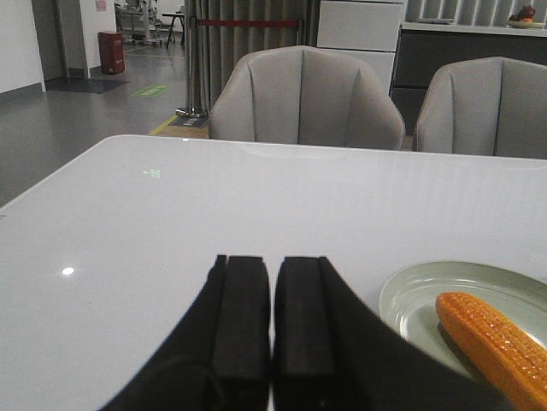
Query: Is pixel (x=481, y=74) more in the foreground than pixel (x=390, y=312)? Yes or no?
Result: No.
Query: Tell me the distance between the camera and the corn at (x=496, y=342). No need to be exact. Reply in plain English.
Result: The corn at (x=496, y=342) lies at roughly 0.31 meters from the camera.
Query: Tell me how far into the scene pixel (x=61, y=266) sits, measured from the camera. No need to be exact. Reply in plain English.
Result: Seen from the camera, pixel (x=61, y=266) lies at a depth of 0.45 meters.
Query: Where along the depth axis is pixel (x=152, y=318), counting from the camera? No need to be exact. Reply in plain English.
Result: From the viewpoint of this photo, pixel (x=152, y=318) is 0.38 meters away.
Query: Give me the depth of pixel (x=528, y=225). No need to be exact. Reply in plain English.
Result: The camera sees pixel (x=528, y=225) at a depth of 0.58 meters.
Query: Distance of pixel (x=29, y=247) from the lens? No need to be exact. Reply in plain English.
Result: The camera's distance to pixel (x=29, y=247) comes out to 0.48 meters.
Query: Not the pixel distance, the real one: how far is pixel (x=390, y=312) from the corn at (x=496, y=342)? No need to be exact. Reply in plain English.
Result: Straight-line distance, pixel (x=390, y=312) to the corn at (x=496, y=342): 0.09 meters.
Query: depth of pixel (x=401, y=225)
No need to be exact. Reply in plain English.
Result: The camera sees pixel (x=401, y=225) at a depth of 0.56 meters.
